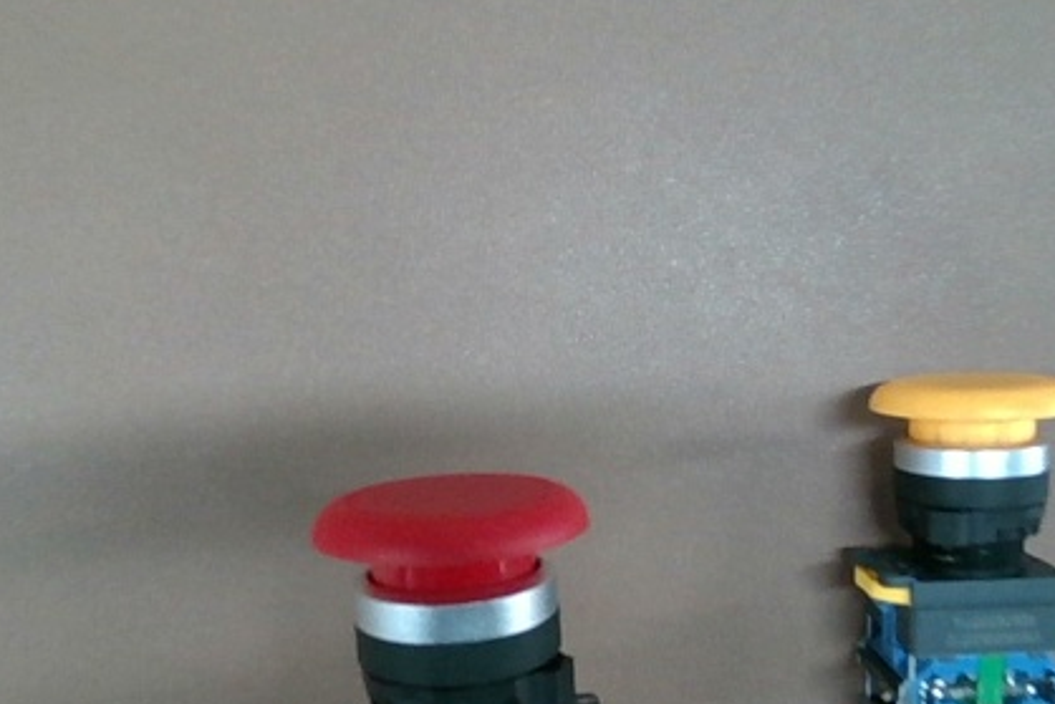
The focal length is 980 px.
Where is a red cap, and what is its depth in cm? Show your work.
Location: (447, 538)
Endpoints: (314, 538), (571, 538)
Span in the image = 571 - 314 = 257 px
Real span ≈ 3.6 cm
Depth = focal length × real span / span in the image = 980 × 3.6 / 257 = 13.7 cm
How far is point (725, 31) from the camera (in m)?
0.20
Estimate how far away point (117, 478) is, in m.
0.21
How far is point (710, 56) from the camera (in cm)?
20.4
